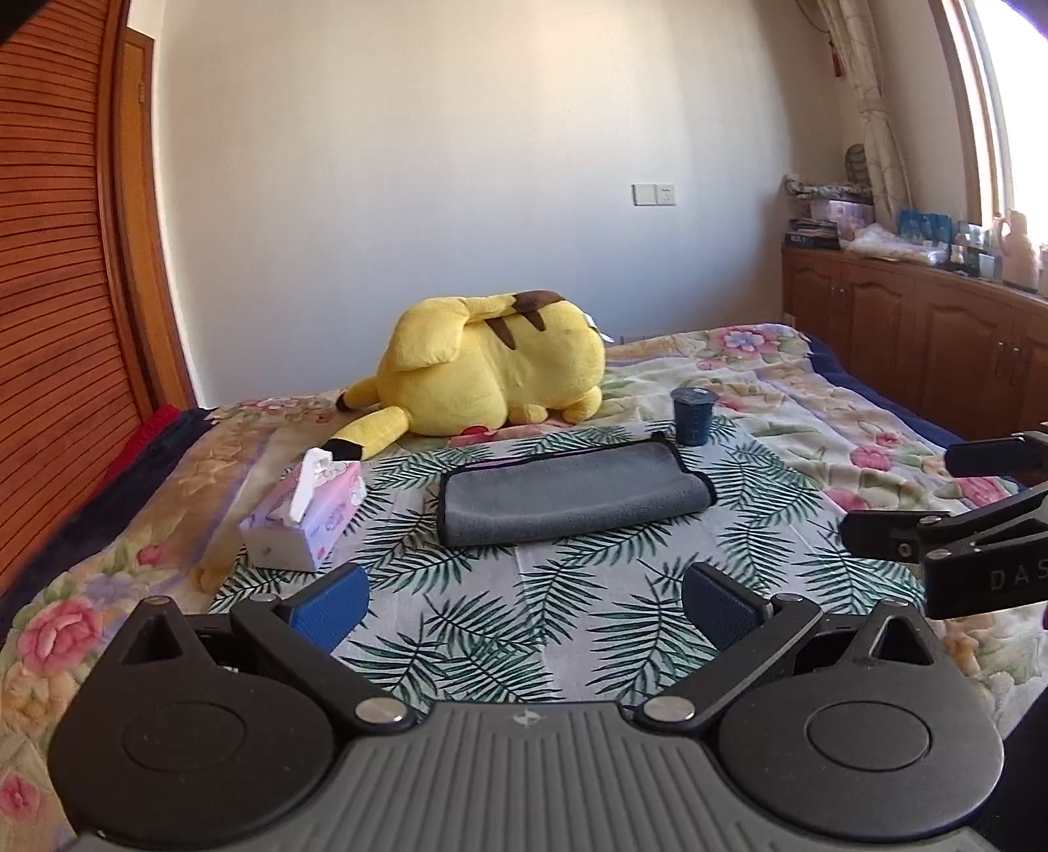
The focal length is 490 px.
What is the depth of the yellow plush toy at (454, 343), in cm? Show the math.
Real size ≈ 21.8 cm
Opposite edges: (447, 298), (469, 427)
Size in pixels = sqrt((469 - 447)^2 + (427 - 298)^2) = 131 px
Distance from the camera = focal length * real size / size in pixels = 490 * 21.8 / 131 = 81.5 cm
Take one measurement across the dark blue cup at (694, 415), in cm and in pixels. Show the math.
Real size ≈ 8.1 cm
Opposite edges: (694, 387), (694, 445)
Size in pixels = 445 - 387 = 58 px
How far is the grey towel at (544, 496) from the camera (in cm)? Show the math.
Real size ≈ 28.7 cm
Opposite edges: (437, 512), (703, 474)
Size in pixels = sqrt((703 - 437)^2 + (512 - 474)^2) = 269 px
Distance from the camera = focal length * real size / size in pixels = 490 * 28.7 / 269 = 52.3 cm
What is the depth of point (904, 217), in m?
1.222
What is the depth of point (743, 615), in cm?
9.8
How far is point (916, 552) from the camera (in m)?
0.118
